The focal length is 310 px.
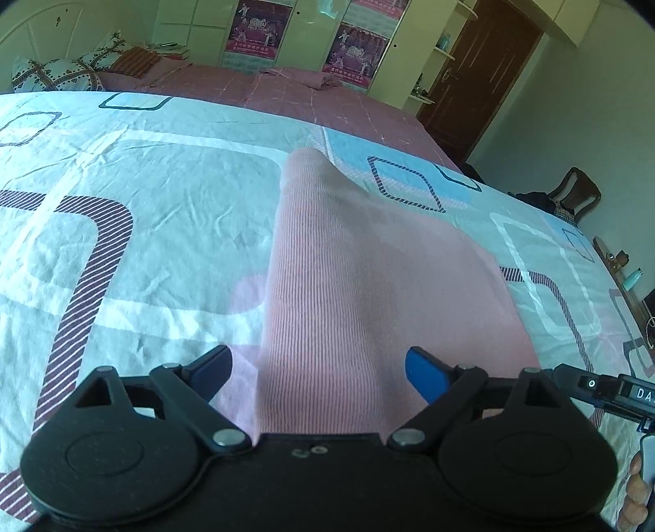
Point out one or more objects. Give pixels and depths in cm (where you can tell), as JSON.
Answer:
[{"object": "folded pink garment", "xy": [369, 295]}, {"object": "patterned bedsheet", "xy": [122, 229], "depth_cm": 20.0}]

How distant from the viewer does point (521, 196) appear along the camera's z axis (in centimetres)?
186.0

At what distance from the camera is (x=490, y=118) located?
2.59 meters

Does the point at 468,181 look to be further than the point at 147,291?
Yes

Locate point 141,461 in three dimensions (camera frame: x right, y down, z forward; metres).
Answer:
(-0.037, 0.037, 0.046)

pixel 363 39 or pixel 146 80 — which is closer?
pixel 146 80

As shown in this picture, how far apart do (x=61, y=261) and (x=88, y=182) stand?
0.321 feet

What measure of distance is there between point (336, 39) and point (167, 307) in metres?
2.31

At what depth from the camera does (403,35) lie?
1.66 m

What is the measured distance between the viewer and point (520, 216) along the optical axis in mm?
507

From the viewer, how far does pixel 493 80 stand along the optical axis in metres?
2.25

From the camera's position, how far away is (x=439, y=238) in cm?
26.8

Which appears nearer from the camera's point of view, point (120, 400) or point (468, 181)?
point (120, 400)

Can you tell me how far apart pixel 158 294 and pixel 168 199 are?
0.10 metres

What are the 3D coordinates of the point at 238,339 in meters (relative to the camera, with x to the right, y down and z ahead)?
(-0.050, 0.037, 0.179)

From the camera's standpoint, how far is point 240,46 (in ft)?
5.46

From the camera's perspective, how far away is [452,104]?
98.00 inches

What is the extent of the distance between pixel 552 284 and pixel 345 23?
2.19 metres
